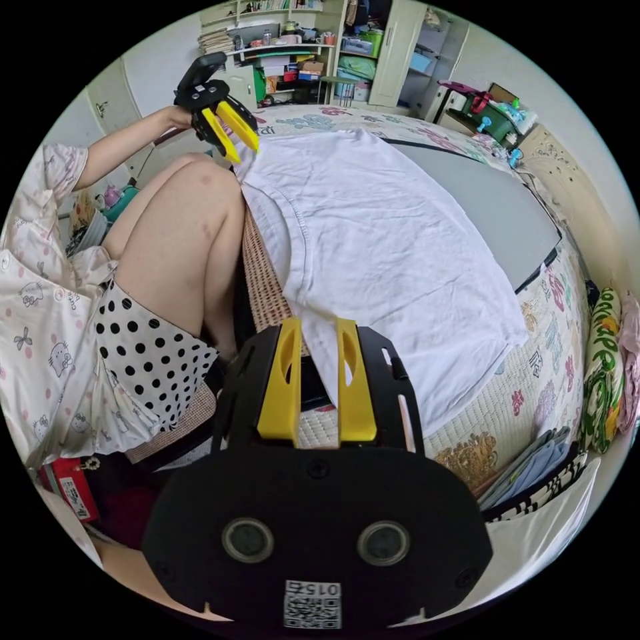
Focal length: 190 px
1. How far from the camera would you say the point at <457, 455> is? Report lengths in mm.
167 millimeters
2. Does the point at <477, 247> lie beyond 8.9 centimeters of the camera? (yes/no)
Yes
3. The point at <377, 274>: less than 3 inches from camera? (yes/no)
No
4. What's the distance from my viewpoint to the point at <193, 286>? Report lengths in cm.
22 centimeters
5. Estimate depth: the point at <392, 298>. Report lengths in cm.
19 centimeters
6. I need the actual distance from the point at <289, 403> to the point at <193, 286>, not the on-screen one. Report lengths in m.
0.24 meters
